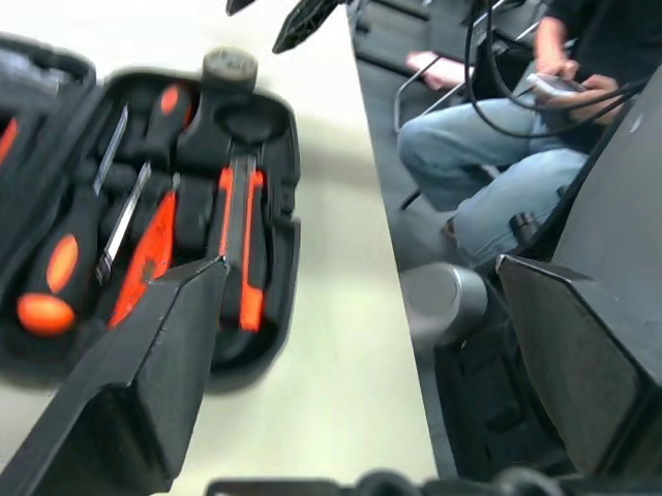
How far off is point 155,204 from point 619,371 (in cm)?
23.5

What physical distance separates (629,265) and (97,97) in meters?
0.35

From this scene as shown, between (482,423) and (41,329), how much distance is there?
0.33 m

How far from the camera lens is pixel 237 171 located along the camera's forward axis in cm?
27.6

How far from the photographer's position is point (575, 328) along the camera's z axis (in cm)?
7.4

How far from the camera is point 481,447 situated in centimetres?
35.1

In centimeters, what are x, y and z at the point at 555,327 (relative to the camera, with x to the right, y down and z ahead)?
(4.4, 1.5, 8.0)

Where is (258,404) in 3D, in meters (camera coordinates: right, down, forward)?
(-0.040, 0.084, 0.220)

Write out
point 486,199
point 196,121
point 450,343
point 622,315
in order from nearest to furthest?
point 622,315
point 196,121
point 450,343
point 486,199

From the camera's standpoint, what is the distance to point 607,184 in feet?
0.79

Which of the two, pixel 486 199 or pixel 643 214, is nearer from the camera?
pixel 643 214

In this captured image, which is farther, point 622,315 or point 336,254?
point 336,254

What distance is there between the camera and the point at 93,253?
0.21 metres

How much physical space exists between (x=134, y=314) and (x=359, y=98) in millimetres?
420

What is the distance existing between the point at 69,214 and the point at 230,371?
12.1 cm

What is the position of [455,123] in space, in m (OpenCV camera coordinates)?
(0.309, -0.316, 1.020)

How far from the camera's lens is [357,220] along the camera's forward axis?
0.33 m

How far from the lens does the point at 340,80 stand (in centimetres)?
45.8

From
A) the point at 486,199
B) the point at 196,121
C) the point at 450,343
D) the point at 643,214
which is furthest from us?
the point at 486,199

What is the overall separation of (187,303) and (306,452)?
16.6 cm

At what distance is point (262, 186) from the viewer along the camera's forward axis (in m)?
0.27

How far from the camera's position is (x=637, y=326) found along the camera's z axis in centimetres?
6.7
